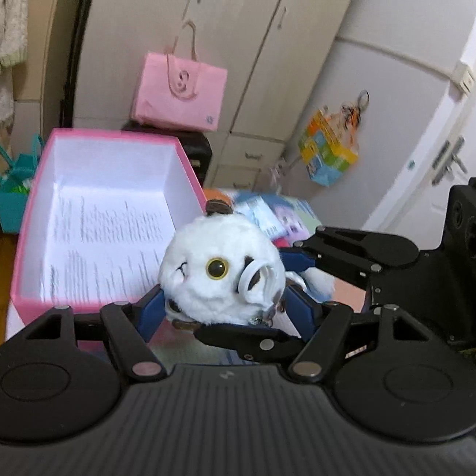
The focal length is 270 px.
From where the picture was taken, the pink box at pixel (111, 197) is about 42.5 centimetres away.
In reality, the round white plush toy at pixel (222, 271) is 6.7 centimetres wide.
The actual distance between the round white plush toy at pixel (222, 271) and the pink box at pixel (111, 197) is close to 35.3 centimetres.
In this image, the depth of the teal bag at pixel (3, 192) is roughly 68.5 centimetres.
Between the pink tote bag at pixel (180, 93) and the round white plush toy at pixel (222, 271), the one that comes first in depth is the round white plush toy.
